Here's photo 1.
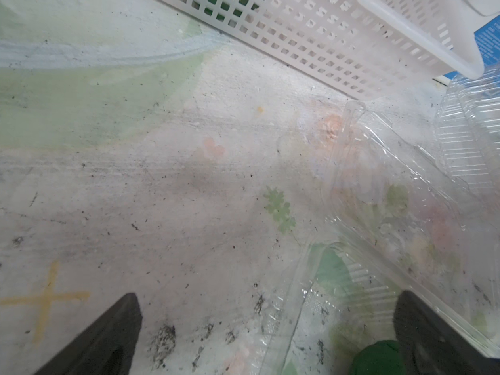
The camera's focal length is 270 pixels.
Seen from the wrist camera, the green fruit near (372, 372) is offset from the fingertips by 6.3 cm right.
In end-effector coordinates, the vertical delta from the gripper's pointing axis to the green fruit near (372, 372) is 9.8 cm down.
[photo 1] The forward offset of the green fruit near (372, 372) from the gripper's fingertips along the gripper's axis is 2.9 cm.
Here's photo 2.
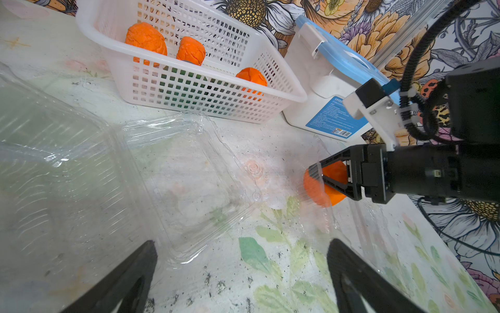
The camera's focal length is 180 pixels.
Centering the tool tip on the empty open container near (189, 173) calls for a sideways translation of 7.9 cm left.
